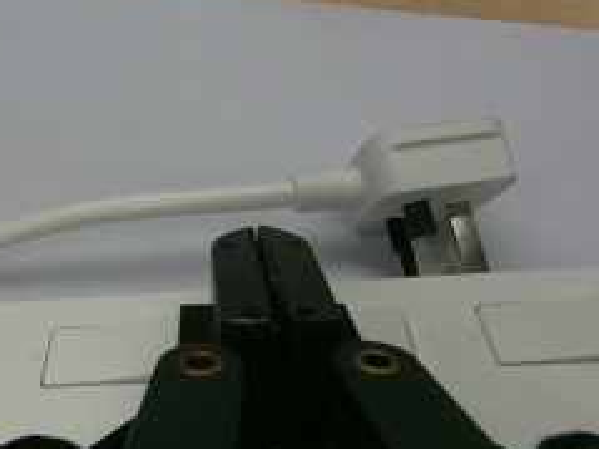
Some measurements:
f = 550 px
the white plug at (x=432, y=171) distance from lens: 13.6 centimetres.
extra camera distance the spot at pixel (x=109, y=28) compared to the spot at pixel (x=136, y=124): 5.5 centimetres.
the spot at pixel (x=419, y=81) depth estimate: 21.9 centimetres.
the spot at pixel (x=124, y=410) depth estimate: 9.6 centimetres.
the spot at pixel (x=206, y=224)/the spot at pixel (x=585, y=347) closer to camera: The spot at pixel (x=585, y=347).
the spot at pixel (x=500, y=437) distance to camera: 9.3 centimetres.
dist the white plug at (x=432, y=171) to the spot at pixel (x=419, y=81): 9.5 centimetres.
